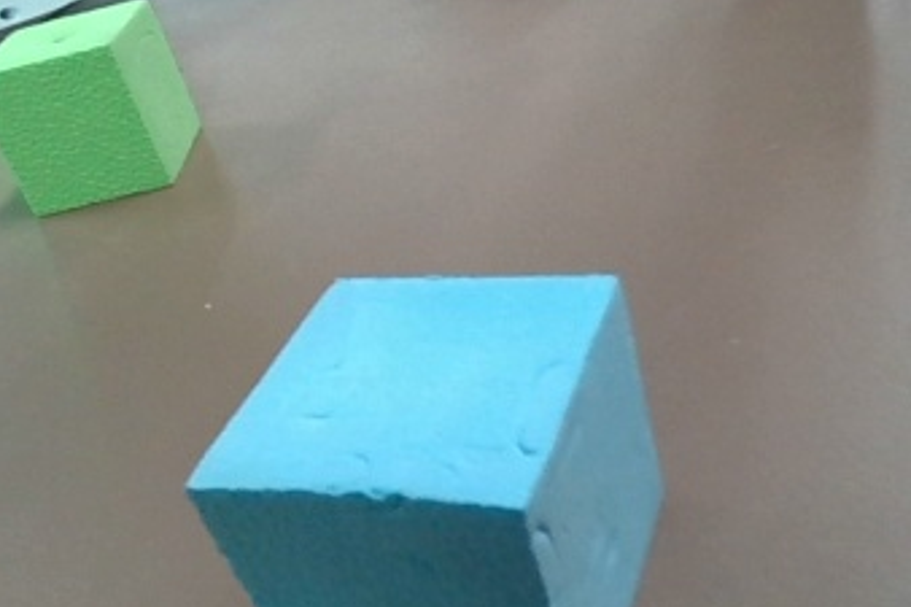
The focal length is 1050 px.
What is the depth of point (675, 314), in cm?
28.3
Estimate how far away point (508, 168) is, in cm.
37.5
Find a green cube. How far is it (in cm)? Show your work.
Pixel: (82, 95)
Edge pixels: (2, 148), (179, 69)
Size in pixels = sqrt((179 - 2)**2 + (148 - 69)**2) = 194 px
Real size ~ 8.0 cm
Depth = focal length * real size / size in pixels = 1050 * 8.0 / 194 = 43.3 cm
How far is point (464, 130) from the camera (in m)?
0.409
